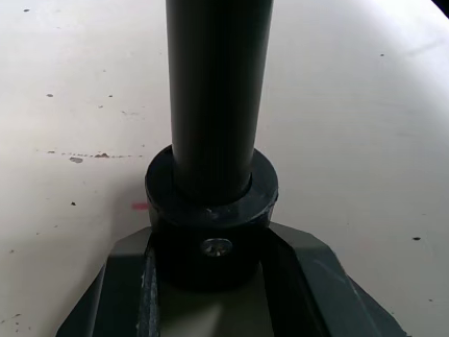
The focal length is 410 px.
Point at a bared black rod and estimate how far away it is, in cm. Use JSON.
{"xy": [222, 98], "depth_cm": 6.6}
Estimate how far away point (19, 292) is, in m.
0.099
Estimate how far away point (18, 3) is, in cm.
21.9
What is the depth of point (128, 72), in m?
0.169
